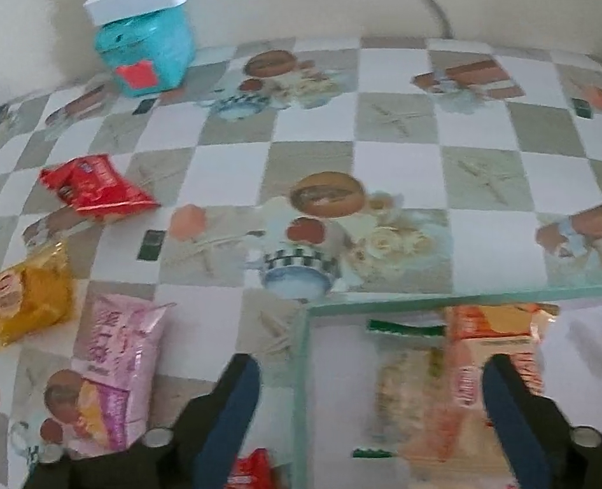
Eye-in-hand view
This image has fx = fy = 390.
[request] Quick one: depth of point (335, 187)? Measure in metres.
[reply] roughly 0.273 metres
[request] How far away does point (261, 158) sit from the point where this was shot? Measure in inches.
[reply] roughly 11.7 inches
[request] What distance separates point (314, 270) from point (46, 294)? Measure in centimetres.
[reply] roughly 19.5 centimetres
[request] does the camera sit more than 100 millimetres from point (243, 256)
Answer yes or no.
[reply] yes
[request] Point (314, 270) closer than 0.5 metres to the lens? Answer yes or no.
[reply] yes
